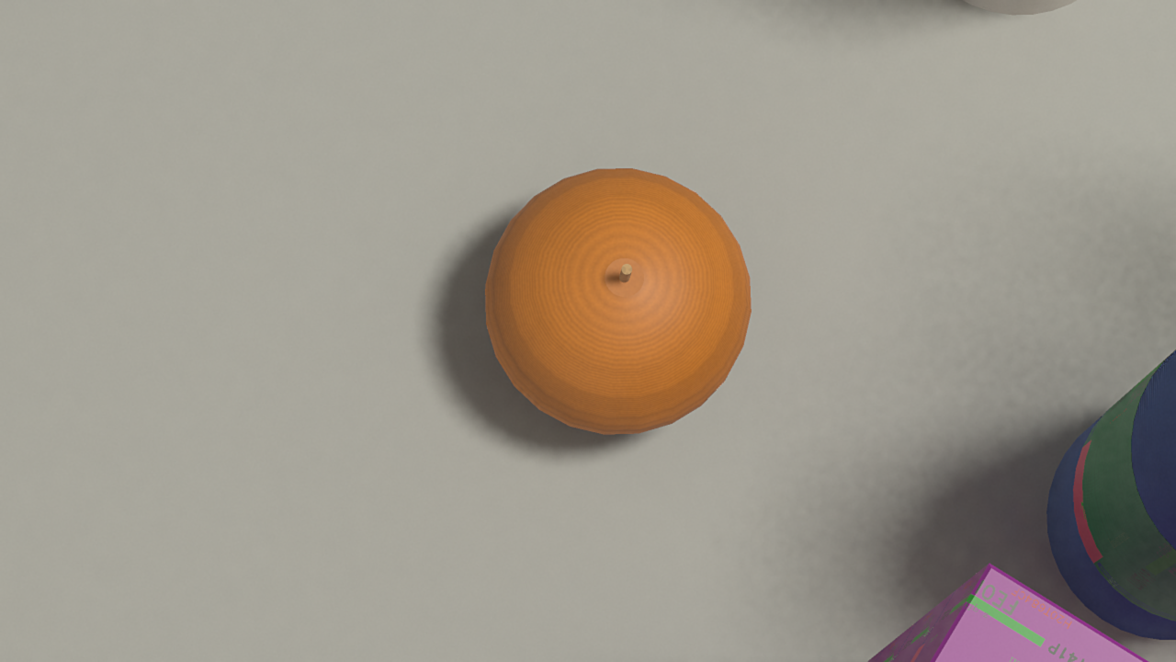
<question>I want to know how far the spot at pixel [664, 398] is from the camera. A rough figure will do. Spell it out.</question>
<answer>nine hundred sixteen millimetres</answer>
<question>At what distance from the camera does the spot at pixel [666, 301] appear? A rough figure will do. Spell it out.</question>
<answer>nine hundred six millimetres</answer>
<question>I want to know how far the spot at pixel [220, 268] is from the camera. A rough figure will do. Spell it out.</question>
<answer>nine hundred sixty-two millimetres</answer>
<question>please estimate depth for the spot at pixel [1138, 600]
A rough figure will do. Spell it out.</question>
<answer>nine hundred eleven millimetres</answer>
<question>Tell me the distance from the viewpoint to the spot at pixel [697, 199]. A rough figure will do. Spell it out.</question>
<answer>nine hundred twenty-six millimetres</answer>
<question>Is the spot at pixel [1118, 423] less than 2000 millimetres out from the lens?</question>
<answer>yes</answer>
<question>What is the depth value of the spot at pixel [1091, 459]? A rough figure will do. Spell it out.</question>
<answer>nine hundred one millimetres</answer>
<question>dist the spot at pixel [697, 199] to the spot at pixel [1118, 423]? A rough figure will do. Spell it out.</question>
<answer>one hundred twenty millimetres</answer>
